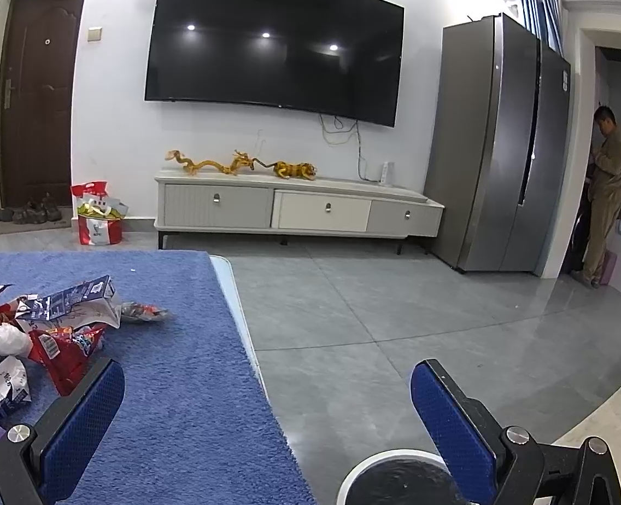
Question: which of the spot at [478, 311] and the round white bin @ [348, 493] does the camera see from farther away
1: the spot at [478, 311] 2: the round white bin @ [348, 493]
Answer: 1

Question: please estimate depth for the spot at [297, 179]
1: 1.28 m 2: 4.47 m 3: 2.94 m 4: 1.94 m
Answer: 4

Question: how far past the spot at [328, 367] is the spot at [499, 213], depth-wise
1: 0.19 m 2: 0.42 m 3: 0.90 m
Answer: 3

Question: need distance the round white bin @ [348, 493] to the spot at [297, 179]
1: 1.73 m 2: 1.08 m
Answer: 1

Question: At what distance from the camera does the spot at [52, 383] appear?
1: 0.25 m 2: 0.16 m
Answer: 1

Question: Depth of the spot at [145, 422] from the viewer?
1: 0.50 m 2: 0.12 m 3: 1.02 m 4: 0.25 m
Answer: 4

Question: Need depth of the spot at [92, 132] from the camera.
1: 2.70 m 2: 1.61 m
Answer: 2

